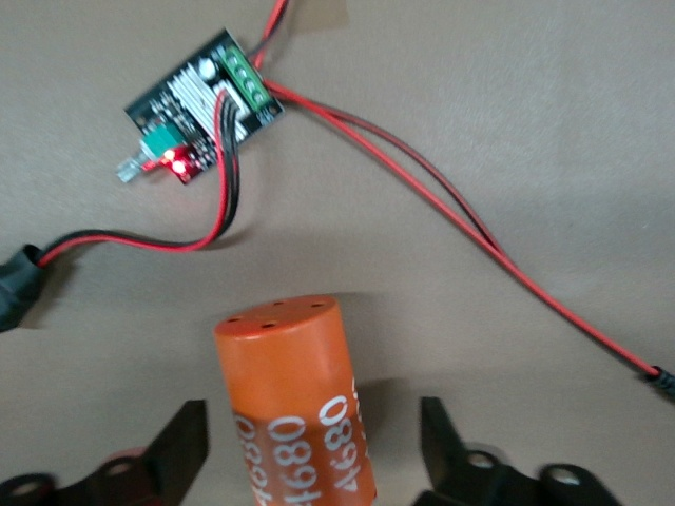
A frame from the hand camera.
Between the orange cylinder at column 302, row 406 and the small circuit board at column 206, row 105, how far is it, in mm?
110 mm
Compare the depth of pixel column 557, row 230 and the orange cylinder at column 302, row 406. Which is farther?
Pixel column 557, row 230
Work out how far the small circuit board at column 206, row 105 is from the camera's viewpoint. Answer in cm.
14.7 cm
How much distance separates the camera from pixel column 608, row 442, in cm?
17.5 cm
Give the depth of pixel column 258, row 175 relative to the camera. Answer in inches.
6.3 in
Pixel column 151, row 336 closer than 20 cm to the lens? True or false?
True
